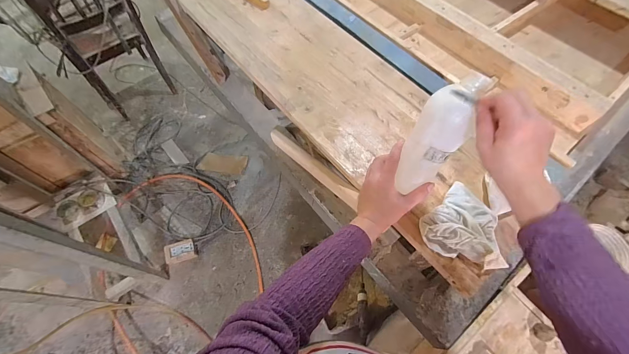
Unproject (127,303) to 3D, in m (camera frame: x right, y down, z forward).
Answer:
(-0.804, 0.542, 1.191)

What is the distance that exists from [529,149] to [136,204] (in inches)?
62.33

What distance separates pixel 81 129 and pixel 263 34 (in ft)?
3.469

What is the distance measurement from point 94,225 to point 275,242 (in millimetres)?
817

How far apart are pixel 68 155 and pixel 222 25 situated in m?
0.962

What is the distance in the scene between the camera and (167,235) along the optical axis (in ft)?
4.440

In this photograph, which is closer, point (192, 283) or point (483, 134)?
point (483, 134)

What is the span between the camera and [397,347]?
0.799m

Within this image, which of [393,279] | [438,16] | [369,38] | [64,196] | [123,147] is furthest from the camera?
[123,147]

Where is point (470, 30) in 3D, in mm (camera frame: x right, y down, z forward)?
(511, -480, 910)

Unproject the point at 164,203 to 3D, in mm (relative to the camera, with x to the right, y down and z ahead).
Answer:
(-785, 137, 1448)

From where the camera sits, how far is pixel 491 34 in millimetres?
905

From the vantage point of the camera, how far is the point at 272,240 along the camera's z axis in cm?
140.3

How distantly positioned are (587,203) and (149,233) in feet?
7.835

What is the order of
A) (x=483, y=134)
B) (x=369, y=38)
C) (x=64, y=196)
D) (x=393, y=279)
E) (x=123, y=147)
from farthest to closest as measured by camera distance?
(x=123, y=147), (x=64, y=196), (x=369, y=38), (x=393, y=279), (x=483, y=134)

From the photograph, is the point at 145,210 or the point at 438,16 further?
the point at 145,210

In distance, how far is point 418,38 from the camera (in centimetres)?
100.1

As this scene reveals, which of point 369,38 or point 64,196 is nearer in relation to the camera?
point 369,38

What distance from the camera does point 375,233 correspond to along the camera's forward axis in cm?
45.1

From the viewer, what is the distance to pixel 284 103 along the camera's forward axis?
62.1cm

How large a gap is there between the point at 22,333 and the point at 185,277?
0.617m

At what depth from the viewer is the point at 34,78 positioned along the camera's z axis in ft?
3.790

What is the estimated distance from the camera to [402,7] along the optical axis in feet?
3.385
